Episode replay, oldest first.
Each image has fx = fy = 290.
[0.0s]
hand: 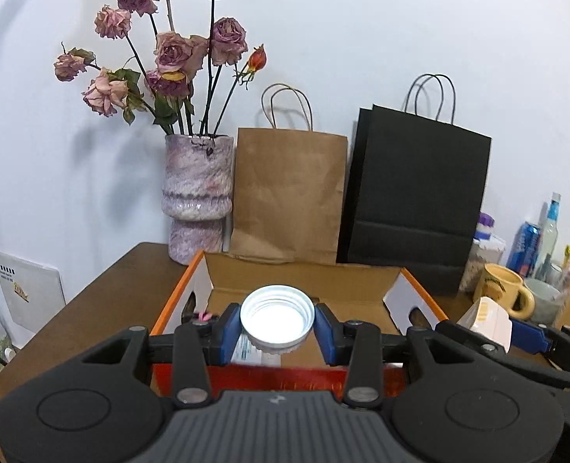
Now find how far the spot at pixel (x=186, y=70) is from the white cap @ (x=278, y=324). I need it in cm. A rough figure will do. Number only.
37
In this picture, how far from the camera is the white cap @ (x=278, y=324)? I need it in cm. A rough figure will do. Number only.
14
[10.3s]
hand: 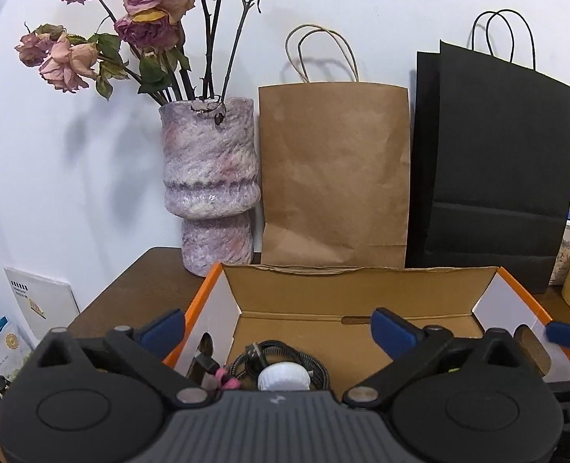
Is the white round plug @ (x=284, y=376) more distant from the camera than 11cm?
yep
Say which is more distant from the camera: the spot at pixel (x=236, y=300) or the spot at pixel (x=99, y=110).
spot at pixel (x=99, y=110)
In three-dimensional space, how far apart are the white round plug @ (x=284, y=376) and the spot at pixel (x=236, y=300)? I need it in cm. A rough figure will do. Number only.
13
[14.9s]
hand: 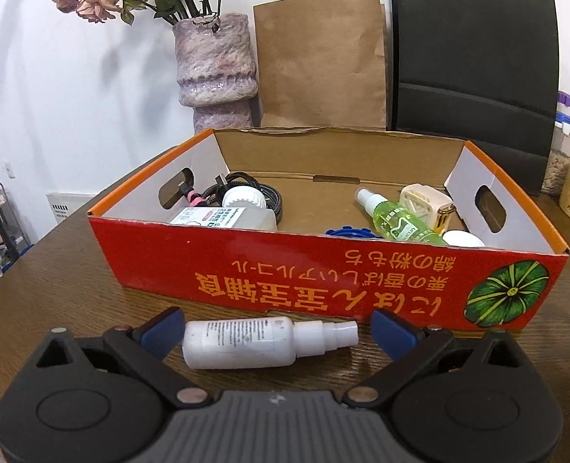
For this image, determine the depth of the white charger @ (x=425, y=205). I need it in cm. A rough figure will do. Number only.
23
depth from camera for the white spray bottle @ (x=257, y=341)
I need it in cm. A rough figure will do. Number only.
14
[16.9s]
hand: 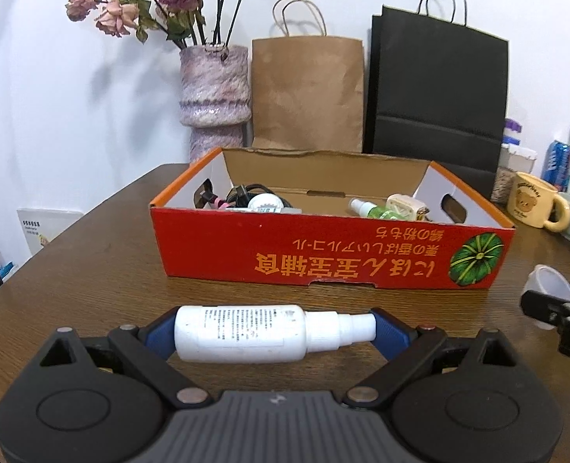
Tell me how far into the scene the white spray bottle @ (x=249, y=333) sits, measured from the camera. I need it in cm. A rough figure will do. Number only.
11
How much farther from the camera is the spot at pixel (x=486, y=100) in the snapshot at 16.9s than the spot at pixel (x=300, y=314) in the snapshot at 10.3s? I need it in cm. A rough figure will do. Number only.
7
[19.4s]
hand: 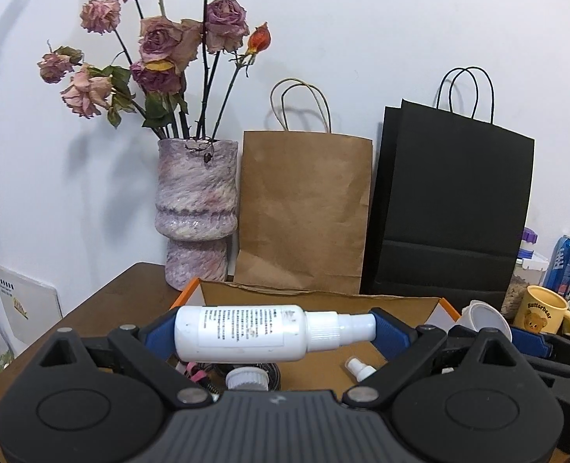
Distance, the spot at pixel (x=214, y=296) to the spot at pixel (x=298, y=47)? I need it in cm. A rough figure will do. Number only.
42
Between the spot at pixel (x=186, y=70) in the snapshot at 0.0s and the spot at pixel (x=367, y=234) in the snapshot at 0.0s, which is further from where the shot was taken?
spot at pixel (x=367, y=234) in the snapshot at 0.0s
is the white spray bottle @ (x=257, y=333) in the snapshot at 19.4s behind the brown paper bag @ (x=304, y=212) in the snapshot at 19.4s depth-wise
nope
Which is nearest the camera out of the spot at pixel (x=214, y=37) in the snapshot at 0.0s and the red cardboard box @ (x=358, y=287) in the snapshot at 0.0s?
spot at pixel (x=214, y=37) in the snapshot at 0.0s
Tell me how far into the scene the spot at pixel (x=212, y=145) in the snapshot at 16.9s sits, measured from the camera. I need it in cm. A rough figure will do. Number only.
49
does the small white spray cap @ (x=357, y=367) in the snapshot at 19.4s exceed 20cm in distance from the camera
yep
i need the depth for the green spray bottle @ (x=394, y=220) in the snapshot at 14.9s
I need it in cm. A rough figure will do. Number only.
22
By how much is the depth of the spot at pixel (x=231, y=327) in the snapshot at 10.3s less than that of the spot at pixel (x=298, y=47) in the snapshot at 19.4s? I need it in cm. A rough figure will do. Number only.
14
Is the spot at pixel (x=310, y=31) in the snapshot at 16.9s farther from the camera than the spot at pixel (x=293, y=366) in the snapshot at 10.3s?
yep
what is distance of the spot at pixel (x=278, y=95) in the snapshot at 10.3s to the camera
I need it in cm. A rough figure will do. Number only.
36
